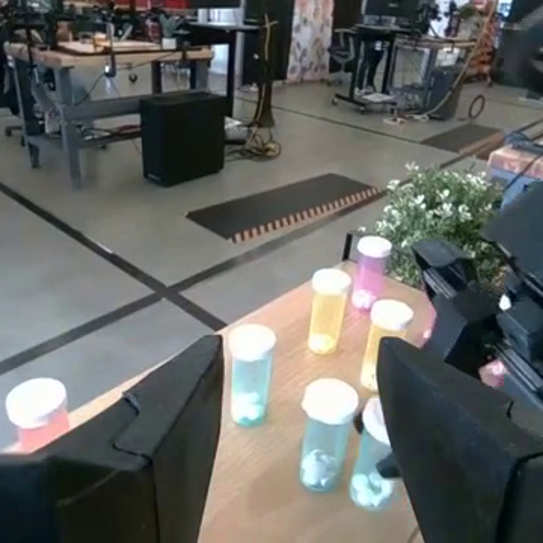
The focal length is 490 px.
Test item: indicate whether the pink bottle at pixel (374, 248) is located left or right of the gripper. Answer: right
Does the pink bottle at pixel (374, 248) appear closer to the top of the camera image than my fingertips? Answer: yes
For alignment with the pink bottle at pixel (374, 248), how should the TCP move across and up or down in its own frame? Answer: right by 0.078m and down by 0.060m
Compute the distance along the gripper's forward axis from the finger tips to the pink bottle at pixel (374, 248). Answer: 0.289m
